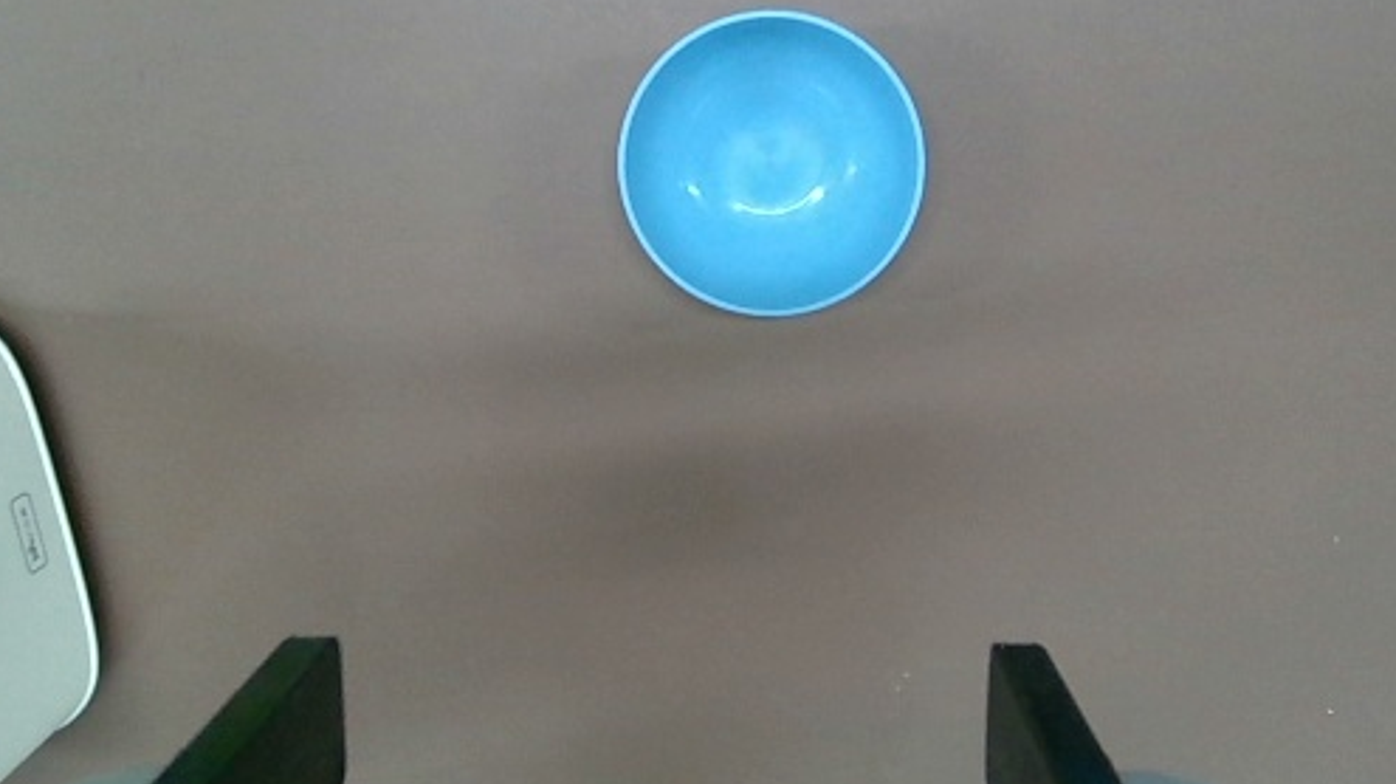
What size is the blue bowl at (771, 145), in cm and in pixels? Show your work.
Real span ≈ 14.0 cm
Edges: (619, 163), (923, 163)
Apparent span = 923 - 619 = 304 px
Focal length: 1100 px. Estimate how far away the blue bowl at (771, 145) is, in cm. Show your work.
Depth = focal length × real span / apparent span = 1100 × 14.0 / 304 = 50.7 cm
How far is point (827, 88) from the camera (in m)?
0.515
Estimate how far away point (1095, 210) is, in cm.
53.5
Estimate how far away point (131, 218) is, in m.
0.529
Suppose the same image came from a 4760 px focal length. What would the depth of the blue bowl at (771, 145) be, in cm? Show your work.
Depth = focal length × real span / apparent span = 4760 × 14.0 / 304 = 219.2 cm
